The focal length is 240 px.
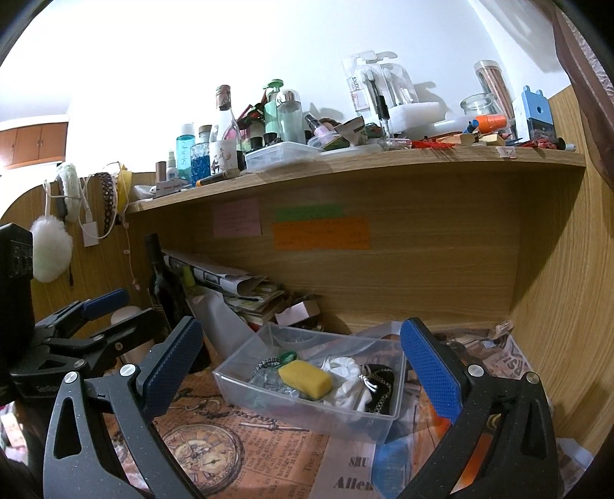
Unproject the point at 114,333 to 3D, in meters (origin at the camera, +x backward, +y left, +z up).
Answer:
(-0.102, 0.111, -0.047)

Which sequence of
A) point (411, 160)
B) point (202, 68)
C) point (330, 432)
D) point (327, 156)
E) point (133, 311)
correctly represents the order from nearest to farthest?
point (411, 160) → point (327, 156) → point (330, 432) → point (133, 311) → point (202, 68)

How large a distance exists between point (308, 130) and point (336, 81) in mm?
177

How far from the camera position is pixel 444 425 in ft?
0.71

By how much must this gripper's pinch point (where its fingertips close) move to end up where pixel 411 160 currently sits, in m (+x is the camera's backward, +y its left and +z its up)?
(-0.061, -0.102, 0.124)

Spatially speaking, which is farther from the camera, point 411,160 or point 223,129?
point 223,129

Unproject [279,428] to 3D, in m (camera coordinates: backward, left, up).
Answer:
(-0.272, 0.031, -0.249)

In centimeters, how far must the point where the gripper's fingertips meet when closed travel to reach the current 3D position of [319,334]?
29.0

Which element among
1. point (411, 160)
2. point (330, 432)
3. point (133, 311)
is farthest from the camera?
point (133, 311)

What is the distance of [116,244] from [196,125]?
386mm

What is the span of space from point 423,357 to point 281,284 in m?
0.47

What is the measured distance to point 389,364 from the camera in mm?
372

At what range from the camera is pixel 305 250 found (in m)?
0.50

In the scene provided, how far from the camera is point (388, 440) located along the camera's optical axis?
22.5cm

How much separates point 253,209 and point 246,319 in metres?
0.24

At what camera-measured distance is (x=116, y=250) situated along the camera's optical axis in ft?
1.30

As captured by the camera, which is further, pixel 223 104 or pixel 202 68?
pixel 202 68

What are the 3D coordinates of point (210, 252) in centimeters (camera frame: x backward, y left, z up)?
(-61.2, 24.5, 0.5)

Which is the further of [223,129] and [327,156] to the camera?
[223,129]

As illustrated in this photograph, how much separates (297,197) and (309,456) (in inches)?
17.87

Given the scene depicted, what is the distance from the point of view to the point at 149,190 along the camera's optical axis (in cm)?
41.8

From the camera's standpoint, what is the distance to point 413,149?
7.32 inches

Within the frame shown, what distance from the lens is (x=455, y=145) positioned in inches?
6.56

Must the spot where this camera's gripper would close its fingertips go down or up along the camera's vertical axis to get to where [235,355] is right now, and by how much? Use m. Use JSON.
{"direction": "down", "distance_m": 0.122}

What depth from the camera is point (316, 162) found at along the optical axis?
227 millimetres

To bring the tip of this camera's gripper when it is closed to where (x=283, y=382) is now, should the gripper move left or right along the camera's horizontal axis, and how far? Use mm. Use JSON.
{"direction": "left", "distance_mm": 25}

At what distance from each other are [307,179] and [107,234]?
16.31 inches
